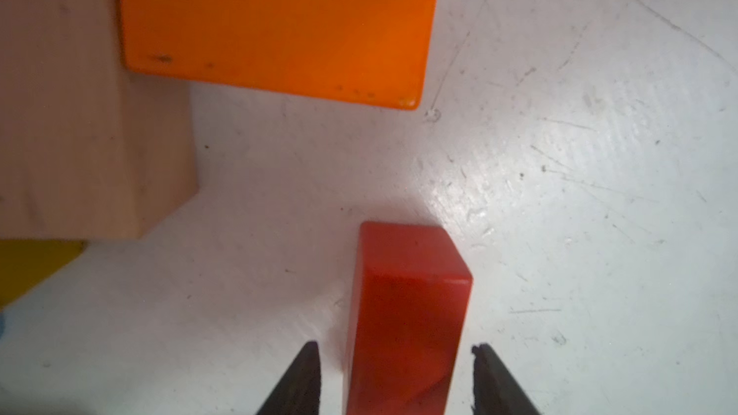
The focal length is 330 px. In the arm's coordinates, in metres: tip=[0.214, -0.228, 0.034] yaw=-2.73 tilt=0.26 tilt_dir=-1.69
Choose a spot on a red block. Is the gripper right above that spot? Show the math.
Red block: at (404, 288)
Going straight down, the gripper lands at: (393, 361)
Error right in the picture ≈ 0.002 m
Error up in the picture ≈ 0.027 m
Picture right, in the arm's axes = (cos(yaw), sin(yaw)) = (cos(-2.73), sin(-2.73)) = (-0.916, -0.400)
Picture up, in the arm's axes = (-sin(yaw), cos(yaw)) = (0.400, -0.916)
Move = error right × picture right + error up × picture up = 0.002 × (-0.916, -0.400) + 0.027 × (0.400, -0.916) = (0.009, -0.026) m
New position = tip + move = (0.214, -0.228) + (0.009, -0.026) = (0.223, -0.254) m
Distance to move = √(0.009² + (-0.026)²) = 0.028 m
Lined up (within 0.02 m)? 0.028 ≥ 0.02, so no
